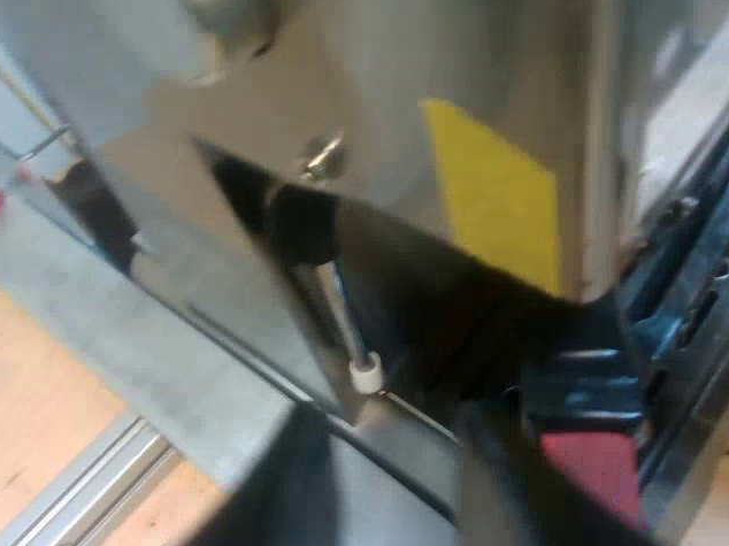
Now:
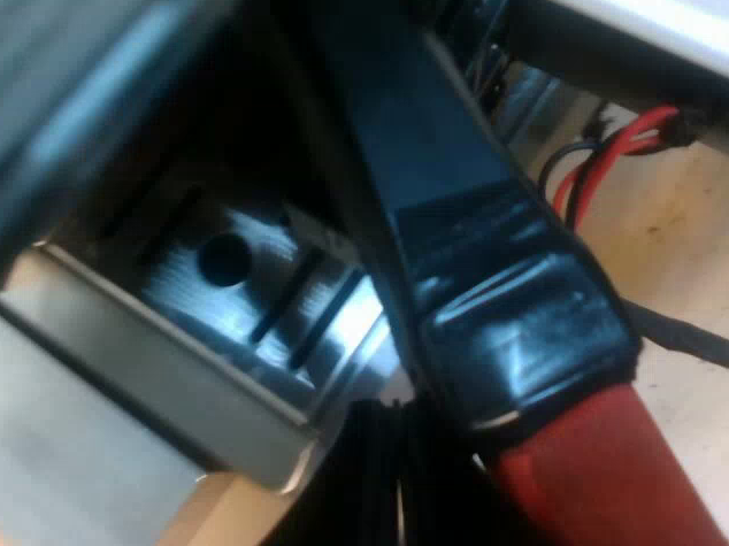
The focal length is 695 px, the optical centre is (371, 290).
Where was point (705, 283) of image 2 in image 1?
out of view
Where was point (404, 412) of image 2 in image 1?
on the gripper
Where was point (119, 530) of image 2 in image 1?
out of view
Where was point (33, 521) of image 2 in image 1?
out of view
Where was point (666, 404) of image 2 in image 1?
out of view
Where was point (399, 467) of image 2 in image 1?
on the gripper
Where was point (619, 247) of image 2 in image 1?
out of view
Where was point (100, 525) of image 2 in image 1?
out of view
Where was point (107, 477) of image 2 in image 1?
out of view
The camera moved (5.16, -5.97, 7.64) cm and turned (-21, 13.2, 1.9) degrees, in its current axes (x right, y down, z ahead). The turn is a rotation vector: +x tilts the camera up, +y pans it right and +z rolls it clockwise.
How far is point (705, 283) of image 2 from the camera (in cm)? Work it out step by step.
Same point in image 1: out of view, so can't triangulate
Depth by eye ~ 28.6 cm
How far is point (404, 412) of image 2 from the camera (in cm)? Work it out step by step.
Same point in image 1: it moves with the camera, so can't triangulate
Depth by eye ~ 10.8 cm
